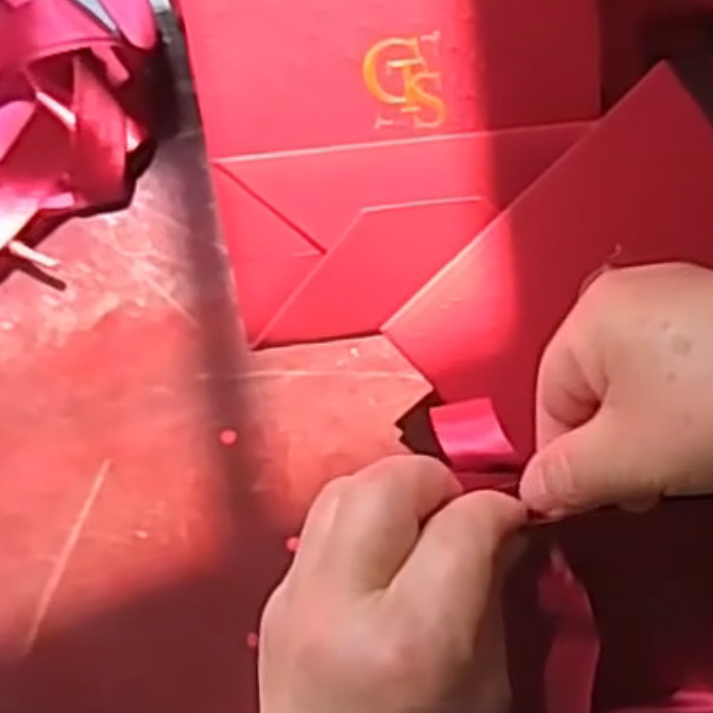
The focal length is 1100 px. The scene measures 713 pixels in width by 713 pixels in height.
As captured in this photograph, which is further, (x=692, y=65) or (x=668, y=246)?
(x=692, y=65)

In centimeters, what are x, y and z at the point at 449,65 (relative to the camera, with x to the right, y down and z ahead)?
(3.3, -9.9, 39.7)

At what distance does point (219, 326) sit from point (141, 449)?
2.14 inches

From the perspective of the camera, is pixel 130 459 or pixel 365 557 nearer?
pixel 365 557

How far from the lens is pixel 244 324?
427 mm

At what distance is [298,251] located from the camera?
1.358 feet

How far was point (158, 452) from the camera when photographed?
1.384 feet

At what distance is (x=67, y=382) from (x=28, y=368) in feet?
0.049

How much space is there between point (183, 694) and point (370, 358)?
0.475 ft

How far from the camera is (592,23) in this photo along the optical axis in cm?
39.5

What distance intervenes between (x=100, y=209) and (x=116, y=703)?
0.185 m

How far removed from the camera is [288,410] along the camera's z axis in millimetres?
424

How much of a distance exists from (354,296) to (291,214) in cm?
3.7

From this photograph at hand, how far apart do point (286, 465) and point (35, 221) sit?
12.7cm

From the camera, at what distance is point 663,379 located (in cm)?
27.2

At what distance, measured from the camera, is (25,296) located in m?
0.435

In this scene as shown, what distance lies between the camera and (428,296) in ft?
1.267

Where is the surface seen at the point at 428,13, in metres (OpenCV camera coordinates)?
(0.026, -0.115, 0.392)

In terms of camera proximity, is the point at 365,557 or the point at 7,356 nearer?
the point at 365,557

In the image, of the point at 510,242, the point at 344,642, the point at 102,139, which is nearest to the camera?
the point at 344,642

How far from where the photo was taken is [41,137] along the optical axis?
0.428 m

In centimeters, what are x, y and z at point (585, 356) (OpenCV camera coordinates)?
(6.3, 0.0, 29.9)

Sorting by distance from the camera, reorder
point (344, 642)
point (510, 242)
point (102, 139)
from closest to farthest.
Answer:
point (344, 642), point (510, 242), point (102, 139)
